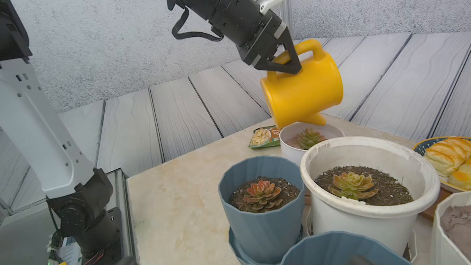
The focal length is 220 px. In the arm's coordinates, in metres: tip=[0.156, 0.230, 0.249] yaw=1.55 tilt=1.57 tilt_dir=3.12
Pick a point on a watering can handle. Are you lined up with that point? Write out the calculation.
Watering can handle: pixel (312, 46)
Where the gripper would land if lowered straight down: below the image
Offset right in the image ≈ 0.111 m
Offset up in the image ≈ 0.298 m
Image right, in the arm's axes = (cos(yaw), sin(yaw)) = (cos(1.55), sin(1.55)) = (0.021, 1.000)
Image up, in the arm's axes = (-sin(yaw), cos(yaw)) = (-1.000, 0.021)
Move = offset right · image right + offset up · image up = 0.111 · (0.021, 1.000) + 0.298 · (-1.000, 0.021) = (-0.296, 0.117) m
Goal = tip + move = (0.156, 0.230) + (-0.296, 0.117) = (-0.140, 0.347) m
Distance to move = √((-0.296)² + 0.117²) = 0.318 m
Lined up (within 0.02 m)? 0.318 ≥ 0.02, so no
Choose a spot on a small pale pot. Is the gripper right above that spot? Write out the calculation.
Small pale pot: pixel (382, 223)
Where the gripper would land if lowered straight down: below the image
Offset right in the image ≈ 0.133 m
Offset up in the image ≈ 0.110 m
Image right, in the arm's axes = (cos(yaw), sin(yaw)) = (cos(1.55), sin(1.55)) = (0.021, 1.000)
Image up, in the arm's axes = (-sin(yaw), cos(yaw)) = (-1.000, 0.021)
Move = offset right · image right + offset up · image up = 0.133 · (0.021, 1.000) + 0.110 · (-1.000, 0.021) = (-0.107, 0.135) m
Goal = tip + move = (0.156, 0.230) + (-0.107, 0.135) = (0.049, 0.365) m
Distance to move = √((-0.107)² + 0.135²) = 0.172 m
Lined up (within 0.02 m)? 0.172 ≥ 0.02, so no
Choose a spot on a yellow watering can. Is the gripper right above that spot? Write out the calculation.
Yellow watering can: pixel (299, 94)
Where the gripper would land if lowered straight down: below the image
Offset right in the image ≈ 0.083 m
Offset up in the image ≈ 0.280 m
Image right, in the arm's axes = (cos(yaw), sin(yaw)) = (cos(1.55), sin(1.55)) = (0.021, 1.000)
Image up, in the arm's axes = (-sin(yaw), cos(yaw)) = (-1.000, 0.021)
Move = offset right · image right + offset up · image up = 0.083 · (0.021, 1.000) + 0.280 · (-1.000, 0.021) = (-0.278, 0.089) m
Goal = tip + move = (0.156, 0.230) + (-0.278, 0.089) = (-0.122, 0.319) m
Distance to move = √((-0.278)² + 0.089²) = 0.292 m
Lined up (within 0.02 m)? 0.292 ≥ 0.02, so no
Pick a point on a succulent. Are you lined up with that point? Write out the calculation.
Succulent: pixel (263, 192)
Where the gripper would land if lowered straight down: below the image
Offset right in the image ≈ 0.005 m
Offset up in the image ≈ 0.203 m
Image right, in the arm's axes = (cos(yaw), sin(yaw)) = (cos(1.55), sin(1.55)) = (0.021, 1.000)
Image up, in the arm's axes = (-sin(yaw), cos(yaw)) = (-1.000, 0.021)
Move = offset right · image right + offset up · image up = 0.005 · (0.021, 1.000) + 0.203 · (-1.000, 0.021) = (-0.203, 0.009) m
Goal = tip + move = (0.156, 0.230) + (-0.203, 0.009) = (-0.047, 0.239) m
Distance to move = √((-0.203)² + 0.009²) = 0.203 m
Lined up (within 0.02 m)? 0.203 ≥ 0.02, so no
